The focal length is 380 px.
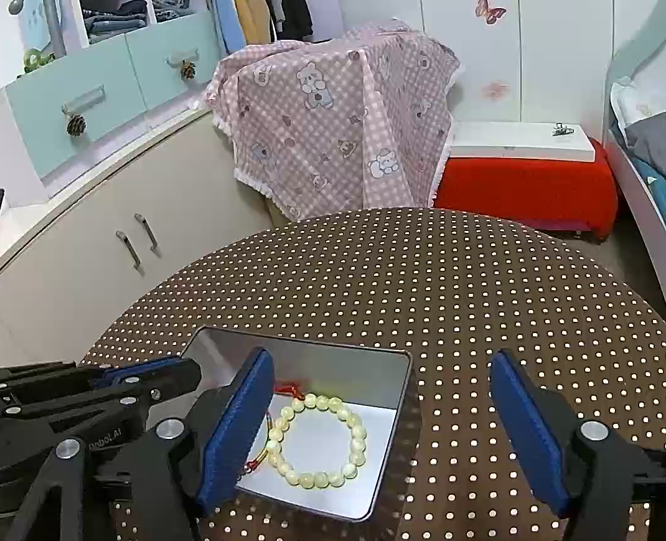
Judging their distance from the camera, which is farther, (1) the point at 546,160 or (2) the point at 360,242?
(1) the point at 546,160

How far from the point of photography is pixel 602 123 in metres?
1.214

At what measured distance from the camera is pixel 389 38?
95.7 centimetres

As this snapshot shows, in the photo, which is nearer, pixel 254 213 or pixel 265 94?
pixel 265 94

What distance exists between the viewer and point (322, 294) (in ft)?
1.125

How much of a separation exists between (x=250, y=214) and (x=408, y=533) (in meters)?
1.116

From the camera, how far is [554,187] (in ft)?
3.823

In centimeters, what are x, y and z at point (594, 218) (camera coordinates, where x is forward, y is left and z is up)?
(117.5, -95.8, 18.9)

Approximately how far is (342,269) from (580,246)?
1.303 metres

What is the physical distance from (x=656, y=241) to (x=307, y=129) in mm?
1001

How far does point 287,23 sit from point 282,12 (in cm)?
5.1

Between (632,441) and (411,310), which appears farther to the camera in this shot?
(411,310)

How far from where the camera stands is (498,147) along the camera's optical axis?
1.223m

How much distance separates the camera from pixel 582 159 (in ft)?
3.577

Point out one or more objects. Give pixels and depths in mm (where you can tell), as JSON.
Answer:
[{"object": "silver tin box", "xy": [391, 449], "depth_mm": 154}, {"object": "pink checked cloth", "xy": [345, 119], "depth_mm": 919}, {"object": "pale bead bracelet", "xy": [320, 442]}, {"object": "white board", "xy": [516, 141], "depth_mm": 1222}, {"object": "brown polka-dot round table", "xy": [444, 287], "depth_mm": 312}]

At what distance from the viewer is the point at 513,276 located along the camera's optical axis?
11.79 inches

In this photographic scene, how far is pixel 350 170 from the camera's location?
0.994 metres

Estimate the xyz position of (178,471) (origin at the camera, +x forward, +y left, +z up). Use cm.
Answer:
(6.9, 3.4, -4.2)
